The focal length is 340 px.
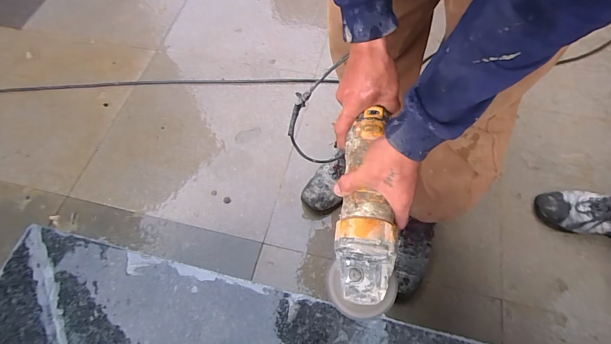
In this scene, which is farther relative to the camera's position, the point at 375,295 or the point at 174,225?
the point at 174,225

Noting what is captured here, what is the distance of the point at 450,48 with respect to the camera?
12.89 inches

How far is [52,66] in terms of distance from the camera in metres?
1.18

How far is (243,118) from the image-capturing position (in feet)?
3.49

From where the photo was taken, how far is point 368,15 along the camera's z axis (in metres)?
0.39

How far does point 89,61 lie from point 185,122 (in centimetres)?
46.2

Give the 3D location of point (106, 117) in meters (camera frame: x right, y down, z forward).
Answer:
(-0.646, -0.177, 1.099)

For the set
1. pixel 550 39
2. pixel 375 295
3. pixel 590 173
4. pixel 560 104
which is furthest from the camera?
pixel 560 104

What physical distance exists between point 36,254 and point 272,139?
65.5cm

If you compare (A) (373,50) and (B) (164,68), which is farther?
(B) (164,68)

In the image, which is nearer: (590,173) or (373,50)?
(373,50)

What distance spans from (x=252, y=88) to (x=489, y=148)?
759mm

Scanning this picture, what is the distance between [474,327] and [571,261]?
0.30 meters

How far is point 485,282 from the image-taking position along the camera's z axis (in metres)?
0.83

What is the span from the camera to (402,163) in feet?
1.24

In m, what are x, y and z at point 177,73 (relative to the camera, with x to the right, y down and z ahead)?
(-0.450, -0.347, 1.186)

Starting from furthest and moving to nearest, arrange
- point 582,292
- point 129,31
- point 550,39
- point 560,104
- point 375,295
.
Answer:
point 129,31 > point 560,104 > point 582,292 > point 375,295 > point 550,39

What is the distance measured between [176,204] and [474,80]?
33.67 inches

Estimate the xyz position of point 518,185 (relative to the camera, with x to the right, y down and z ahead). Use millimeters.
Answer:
(590, 36, 924)

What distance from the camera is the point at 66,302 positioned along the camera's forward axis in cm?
46.1

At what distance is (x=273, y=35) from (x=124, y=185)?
72.3cm

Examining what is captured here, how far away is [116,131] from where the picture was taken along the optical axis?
1.08 m

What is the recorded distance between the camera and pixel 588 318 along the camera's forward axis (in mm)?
761
